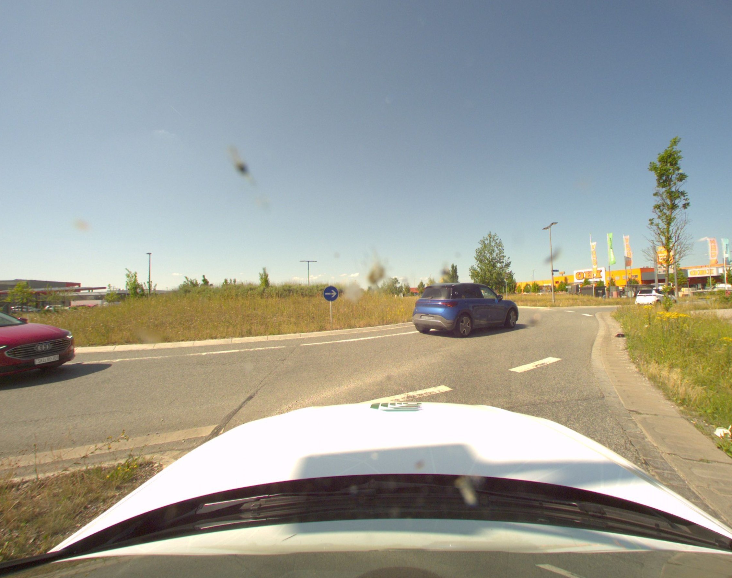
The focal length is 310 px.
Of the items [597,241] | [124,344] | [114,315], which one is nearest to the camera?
[124,344]

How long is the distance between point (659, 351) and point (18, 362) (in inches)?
487

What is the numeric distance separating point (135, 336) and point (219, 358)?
4506 millimetres

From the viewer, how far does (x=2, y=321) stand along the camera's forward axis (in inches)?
294

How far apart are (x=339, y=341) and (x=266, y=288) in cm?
1021

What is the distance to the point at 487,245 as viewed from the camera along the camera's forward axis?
4995cm

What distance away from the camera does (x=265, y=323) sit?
41.9 feet

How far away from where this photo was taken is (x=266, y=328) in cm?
1211

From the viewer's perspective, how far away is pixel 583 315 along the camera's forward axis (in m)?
14.5

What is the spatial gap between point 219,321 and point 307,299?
4.41 m

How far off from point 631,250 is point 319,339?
168 ft

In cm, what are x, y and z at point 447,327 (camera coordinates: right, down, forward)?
(233, 109, 881)

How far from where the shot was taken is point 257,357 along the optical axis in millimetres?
7408

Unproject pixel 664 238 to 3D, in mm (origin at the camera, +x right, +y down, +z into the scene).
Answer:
(10442, -1722, 10132)

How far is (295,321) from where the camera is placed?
37.7 ft

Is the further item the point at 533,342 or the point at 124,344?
the point at 124,344

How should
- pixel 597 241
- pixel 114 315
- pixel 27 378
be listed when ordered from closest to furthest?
pixel 27 378
pixel 114 315
pixel 597 241

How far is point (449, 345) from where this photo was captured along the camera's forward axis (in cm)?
778

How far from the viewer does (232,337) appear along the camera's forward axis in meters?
10.4

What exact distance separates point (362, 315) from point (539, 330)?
21.1 feet

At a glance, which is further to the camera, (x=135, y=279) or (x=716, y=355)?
(x=135, y=279)

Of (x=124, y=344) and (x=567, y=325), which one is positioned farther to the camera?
(x=567, y=325)

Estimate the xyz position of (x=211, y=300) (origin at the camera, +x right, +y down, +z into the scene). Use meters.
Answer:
(-7.87, 0.58, 16.91)
